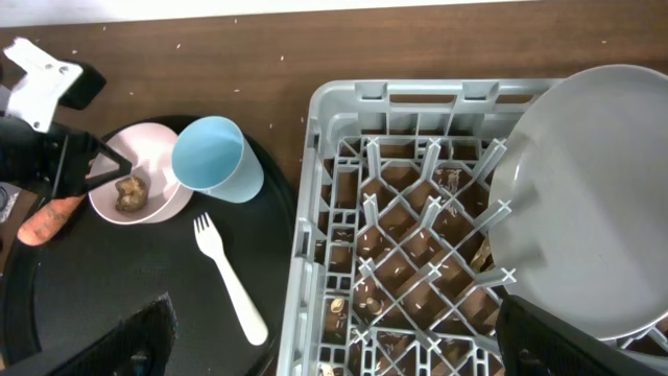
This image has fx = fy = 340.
From the viewpoint of the camera, is the round tray at column 79, row 282 to the right or left of the white fork at column 207, row 236?
left

What horizontal direction, left or right, takes the light blue cup at column 216, row 167 to the round tray at column 79, row 282 in this picture?
left

Toward the small white bowl at column 142, row 142, how far does the round tray at column 79, row 282 need to go in each camera direction: left/right, up/down, forward/back? [cm]
right by 6.5, then up by 16.7, then forward by 1.7

